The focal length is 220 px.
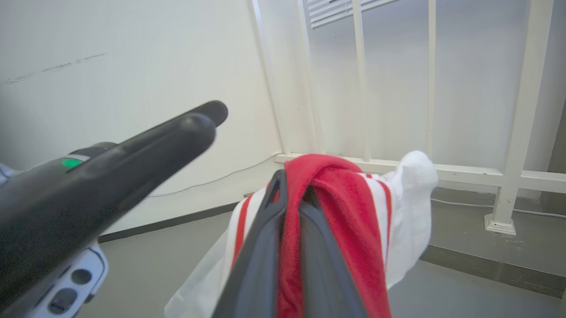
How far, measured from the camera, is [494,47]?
0.637 meters

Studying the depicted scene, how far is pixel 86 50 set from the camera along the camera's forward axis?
0.739 metres

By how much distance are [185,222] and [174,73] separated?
68.0 cm

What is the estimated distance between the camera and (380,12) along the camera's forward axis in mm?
772

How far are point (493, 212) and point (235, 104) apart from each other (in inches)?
39.01

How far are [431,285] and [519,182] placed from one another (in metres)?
0.368

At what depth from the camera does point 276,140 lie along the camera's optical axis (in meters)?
1.060

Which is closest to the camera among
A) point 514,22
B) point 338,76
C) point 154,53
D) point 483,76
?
point 514,22

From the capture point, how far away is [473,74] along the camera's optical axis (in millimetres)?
697

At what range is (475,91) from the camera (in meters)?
0.712

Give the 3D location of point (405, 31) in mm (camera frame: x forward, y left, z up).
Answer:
(759, -439, 459)

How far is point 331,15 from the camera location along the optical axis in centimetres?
76.3

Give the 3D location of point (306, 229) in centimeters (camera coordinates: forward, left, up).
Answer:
(7.5, -0.8, -2.5)

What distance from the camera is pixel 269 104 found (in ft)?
3.249

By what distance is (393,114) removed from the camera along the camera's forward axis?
90.5 centimetres

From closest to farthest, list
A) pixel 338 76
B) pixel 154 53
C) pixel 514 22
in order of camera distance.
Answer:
pixel 514 22 < pixel 154 53 < pixel 338 76

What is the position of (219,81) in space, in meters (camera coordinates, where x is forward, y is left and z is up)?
(0.899, 0.266, 0.325)

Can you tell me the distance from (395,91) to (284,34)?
0.505 m

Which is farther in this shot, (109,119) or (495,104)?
(109,119)

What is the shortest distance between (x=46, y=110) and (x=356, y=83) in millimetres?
1228

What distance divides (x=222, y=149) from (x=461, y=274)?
96.8 centimetres

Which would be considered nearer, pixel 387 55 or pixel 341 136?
pixel 387 55
